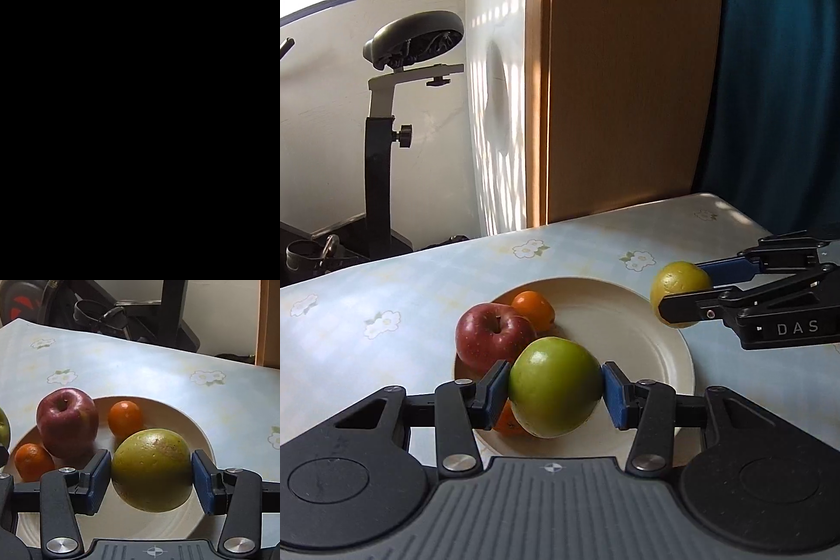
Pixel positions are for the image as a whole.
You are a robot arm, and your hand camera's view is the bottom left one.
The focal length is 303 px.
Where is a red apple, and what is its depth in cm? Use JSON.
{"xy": [66, 419], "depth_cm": 25.9}
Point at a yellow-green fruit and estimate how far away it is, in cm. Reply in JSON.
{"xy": [151, 470], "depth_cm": 12.5}
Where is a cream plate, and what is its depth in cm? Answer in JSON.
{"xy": [198, 431], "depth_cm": 26.8}
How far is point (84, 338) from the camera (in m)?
0.510
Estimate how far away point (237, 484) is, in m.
0.088
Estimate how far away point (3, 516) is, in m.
0.065
